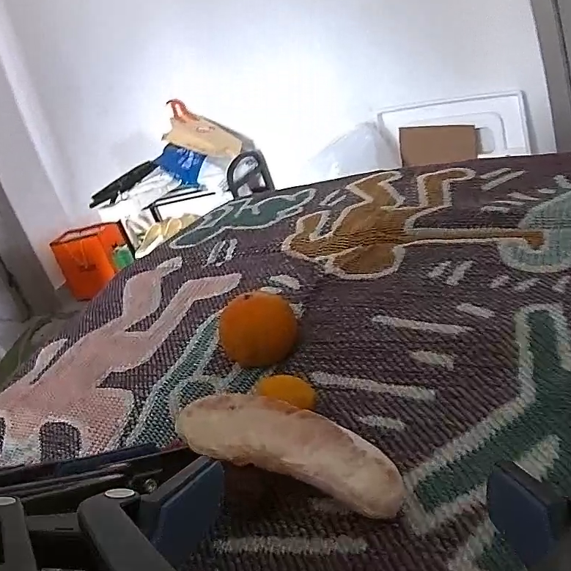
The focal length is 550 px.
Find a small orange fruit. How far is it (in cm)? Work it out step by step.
Location: (256, 325)
Endpoints: (218, 331), (297, 327)
Span in the image = sqrt((297 - 218)^2 + (331 - 327)^2) = 79 px
True span ≈ 4.2 cm
Distance = focal length * true span / span in the image = 550 * 4.2 / 79 = 29.2 cm
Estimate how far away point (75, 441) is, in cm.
26.8
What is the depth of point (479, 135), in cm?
154.4
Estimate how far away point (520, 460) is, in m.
0.19
